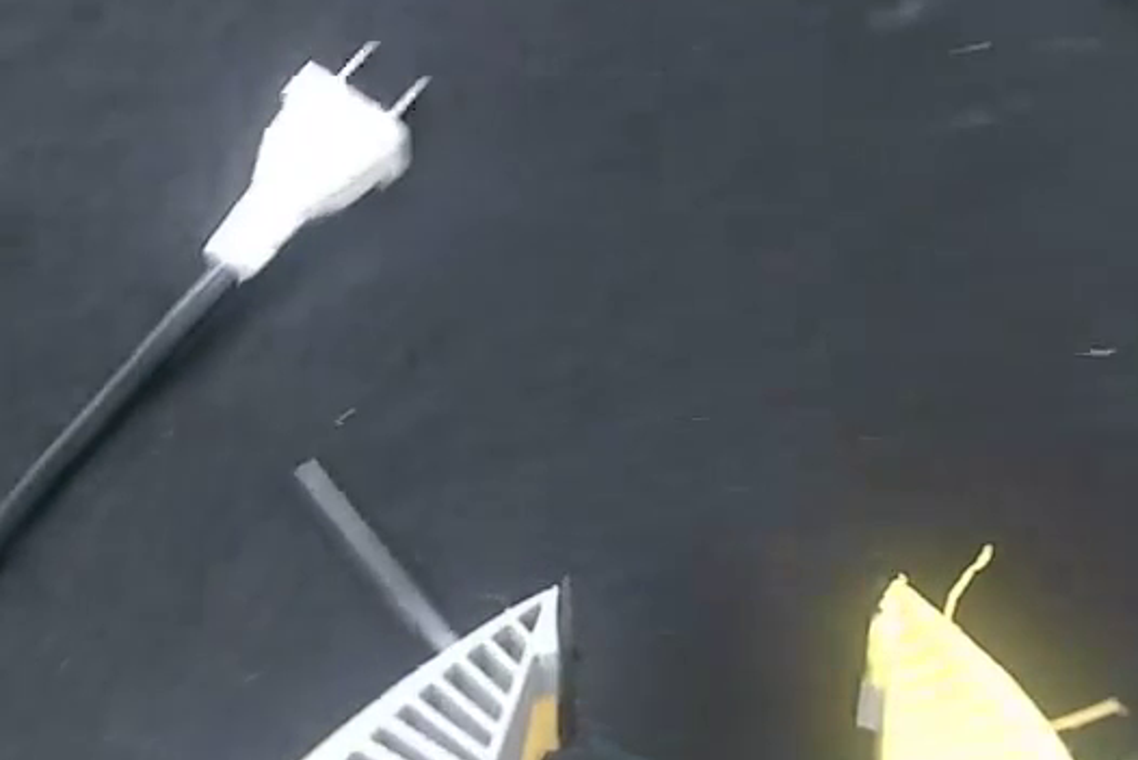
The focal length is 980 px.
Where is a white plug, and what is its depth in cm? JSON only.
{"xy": [334, 146], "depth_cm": 19.9}
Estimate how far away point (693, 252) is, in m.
0.212
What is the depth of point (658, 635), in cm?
18.6
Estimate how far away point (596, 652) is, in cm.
18.3
